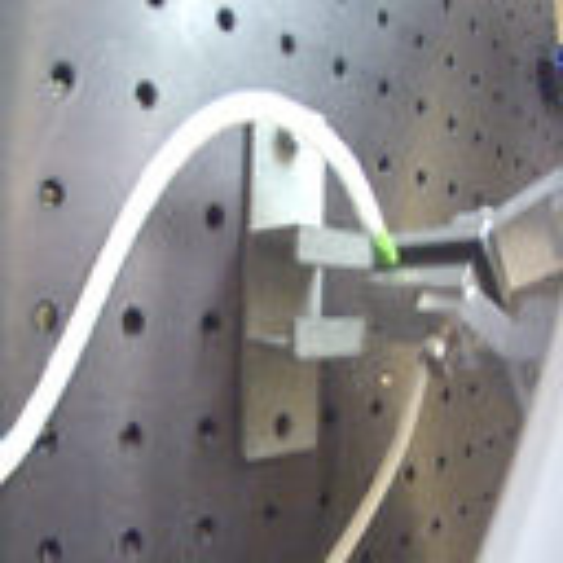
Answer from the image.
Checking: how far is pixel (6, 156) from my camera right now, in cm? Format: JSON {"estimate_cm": 10.3}
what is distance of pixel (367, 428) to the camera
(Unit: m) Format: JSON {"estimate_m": 0.178}
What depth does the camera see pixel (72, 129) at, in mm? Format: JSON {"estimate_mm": 113}
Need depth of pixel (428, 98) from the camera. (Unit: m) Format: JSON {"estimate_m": 0.200}
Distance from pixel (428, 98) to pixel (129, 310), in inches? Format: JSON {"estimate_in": 5.8}
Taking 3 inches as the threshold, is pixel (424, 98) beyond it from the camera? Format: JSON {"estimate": true}
